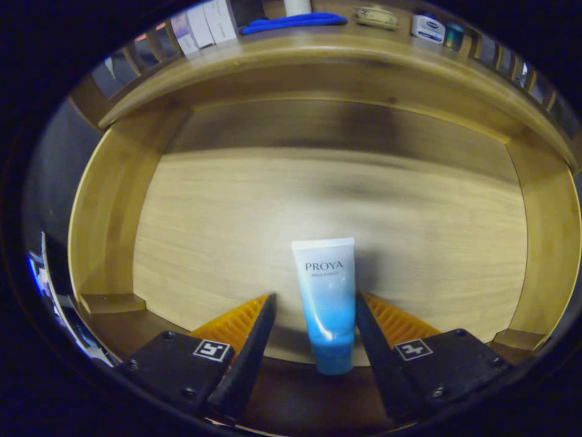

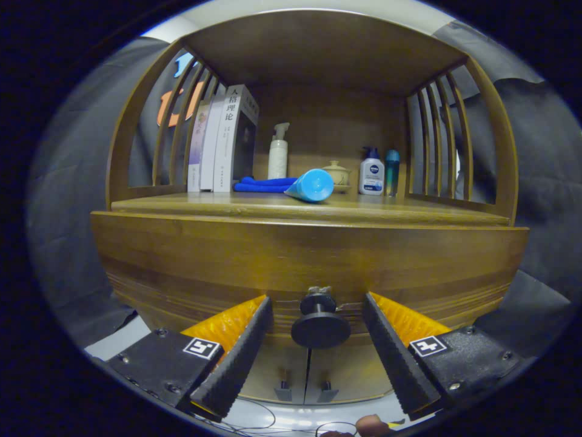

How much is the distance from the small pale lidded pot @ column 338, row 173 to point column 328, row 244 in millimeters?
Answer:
309 mm
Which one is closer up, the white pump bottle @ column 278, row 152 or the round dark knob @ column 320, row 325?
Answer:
the round dark knob
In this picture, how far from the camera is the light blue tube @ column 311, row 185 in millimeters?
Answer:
170 mm
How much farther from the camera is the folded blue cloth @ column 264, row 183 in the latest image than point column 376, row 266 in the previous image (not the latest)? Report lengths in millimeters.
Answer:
214 mm
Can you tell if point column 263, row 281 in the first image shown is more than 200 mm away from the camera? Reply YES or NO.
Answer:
NO
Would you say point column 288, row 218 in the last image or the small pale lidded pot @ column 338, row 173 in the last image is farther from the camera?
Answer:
the small pale lidded pot @ column 338, row 173 in the last image
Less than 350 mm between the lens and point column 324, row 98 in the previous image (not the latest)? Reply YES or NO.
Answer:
YES
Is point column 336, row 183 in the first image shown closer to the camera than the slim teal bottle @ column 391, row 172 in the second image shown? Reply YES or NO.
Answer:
YES
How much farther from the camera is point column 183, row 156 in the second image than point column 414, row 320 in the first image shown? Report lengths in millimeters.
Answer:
251 mm
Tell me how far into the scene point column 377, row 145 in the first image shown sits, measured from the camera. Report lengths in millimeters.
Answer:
168 mm
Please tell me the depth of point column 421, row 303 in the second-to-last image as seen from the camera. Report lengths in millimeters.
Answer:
128 mm
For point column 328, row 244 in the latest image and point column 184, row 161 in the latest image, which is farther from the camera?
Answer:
point column 184, row 161 in the latest image
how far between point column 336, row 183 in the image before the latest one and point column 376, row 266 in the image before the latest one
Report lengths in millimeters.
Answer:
88 mm
